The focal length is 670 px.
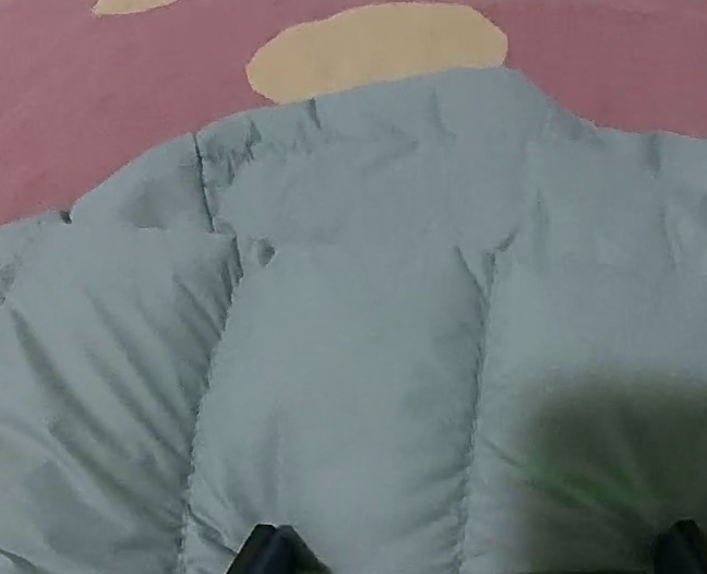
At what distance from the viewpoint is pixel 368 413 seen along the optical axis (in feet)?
0.394

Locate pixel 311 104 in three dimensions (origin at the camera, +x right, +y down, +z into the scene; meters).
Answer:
(-0.014, -0.053, 0.191)

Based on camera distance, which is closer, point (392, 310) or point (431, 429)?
point (431, 429)

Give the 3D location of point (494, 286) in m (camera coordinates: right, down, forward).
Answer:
(0.029, 0.000, 0.135)

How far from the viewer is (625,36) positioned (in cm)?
24.9

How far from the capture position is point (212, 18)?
0.331m

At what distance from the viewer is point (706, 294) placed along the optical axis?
0.407 feet

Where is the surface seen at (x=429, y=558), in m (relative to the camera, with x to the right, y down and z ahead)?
(0.011, 0.043, 0.099)

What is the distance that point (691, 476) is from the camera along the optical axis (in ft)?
0.326

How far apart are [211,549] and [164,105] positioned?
205 millimetres

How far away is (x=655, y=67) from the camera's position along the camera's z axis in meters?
0.227

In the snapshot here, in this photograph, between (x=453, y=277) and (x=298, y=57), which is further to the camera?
(x=298, y=57)

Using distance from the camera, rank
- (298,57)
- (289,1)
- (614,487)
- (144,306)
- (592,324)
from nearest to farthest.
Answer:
1. (614,487)
2. (592,324)
3. (144,306)
4. (298,57)
5. (289,1)

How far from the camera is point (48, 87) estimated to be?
318 millimetres

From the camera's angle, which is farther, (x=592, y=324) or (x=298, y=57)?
(x=298, y=57)

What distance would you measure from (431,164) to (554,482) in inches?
3.48

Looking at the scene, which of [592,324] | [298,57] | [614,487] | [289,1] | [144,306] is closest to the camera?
[614,487]

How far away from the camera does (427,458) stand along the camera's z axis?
111mm

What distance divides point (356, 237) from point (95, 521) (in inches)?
3.25

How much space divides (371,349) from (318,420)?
0.018 m

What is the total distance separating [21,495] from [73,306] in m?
0.046

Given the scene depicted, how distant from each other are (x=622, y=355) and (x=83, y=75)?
0.304m

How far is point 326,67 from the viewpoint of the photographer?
10.27 inches
